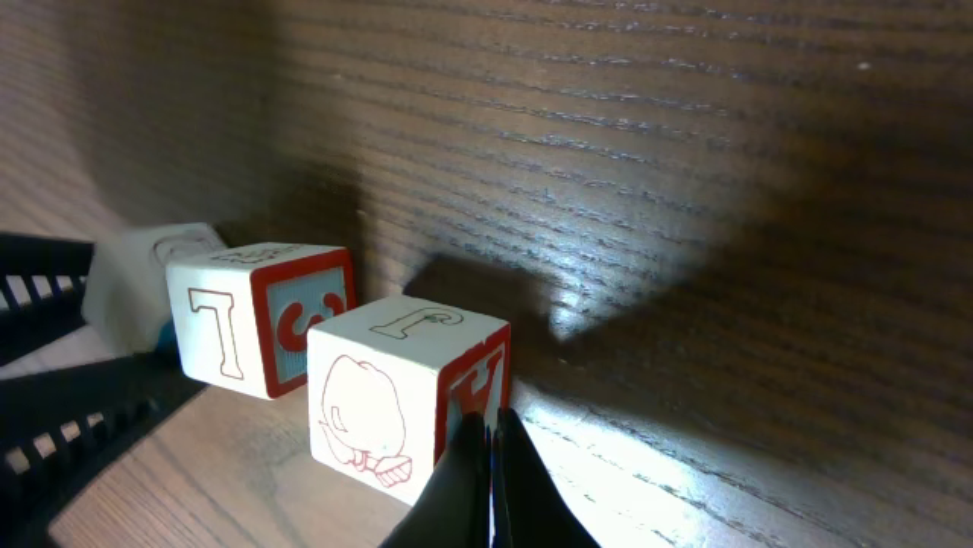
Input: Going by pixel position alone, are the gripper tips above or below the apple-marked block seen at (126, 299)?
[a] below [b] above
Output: a
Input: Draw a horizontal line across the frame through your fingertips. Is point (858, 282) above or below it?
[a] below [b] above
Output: b
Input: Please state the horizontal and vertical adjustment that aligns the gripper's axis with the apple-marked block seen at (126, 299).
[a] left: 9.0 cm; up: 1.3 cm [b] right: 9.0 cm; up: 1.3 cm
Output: a
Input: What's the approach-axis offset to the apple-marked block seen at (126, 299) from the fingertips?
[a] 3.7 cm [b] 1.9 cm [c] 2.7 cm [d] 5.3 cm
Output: a
